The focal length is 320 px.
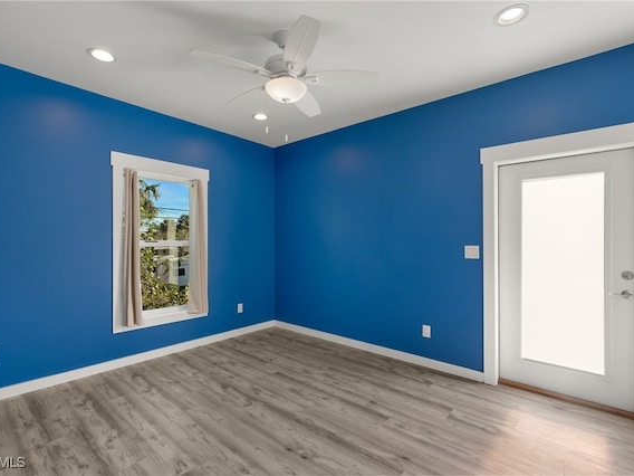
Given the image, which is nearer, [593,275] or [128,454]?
[128,454]

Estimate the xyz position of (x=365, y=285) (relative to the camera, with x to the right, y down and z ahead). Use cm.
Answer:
(59, 59, 397)

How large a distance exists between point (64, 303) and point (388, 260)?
3.35 meters

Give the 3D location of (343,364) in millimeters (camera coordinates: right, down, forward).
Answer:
(277, 1375, 3462)

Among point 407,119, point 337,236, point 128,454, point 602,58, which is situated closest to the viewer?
point 128,454

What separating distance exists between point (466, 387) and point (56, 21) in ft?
14.0

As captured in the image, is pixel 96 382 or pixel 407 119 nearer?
pixel 96 382

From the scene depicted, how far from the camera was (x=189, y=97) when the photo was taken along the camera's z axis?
3223 millimetres

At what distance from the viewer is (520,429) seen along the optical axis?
7.58ft

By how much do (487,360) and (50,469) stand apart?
11.2 feet

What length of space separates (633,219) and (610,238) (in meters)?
0.19

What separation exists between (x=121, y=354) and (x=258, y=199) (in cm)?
264

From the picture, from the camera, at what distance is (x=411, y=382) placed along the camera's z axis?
304cm

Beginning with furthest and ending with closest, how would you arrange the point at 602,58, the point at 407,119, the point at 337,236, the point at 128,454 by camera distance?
the point at 337,236 → the point at 407,119 → the point at 602,58 → the point at 128,454

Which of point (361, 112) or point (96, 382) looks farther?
point (361, 112)

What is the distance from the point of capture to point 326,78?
225cm

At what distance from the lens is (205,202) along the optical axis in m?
4.08

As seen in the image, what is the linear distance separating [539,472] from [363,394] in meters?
1.26

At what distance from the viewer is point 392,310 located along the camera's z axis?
12.2 feet

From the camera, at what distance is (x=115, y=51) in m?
2.41

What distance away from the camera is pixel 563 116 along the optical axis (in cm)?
269

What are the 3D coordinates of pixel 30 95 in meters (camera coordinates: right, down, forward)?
(-2.53, -1.25, 2.71)

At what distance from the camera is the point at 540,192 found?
290cm
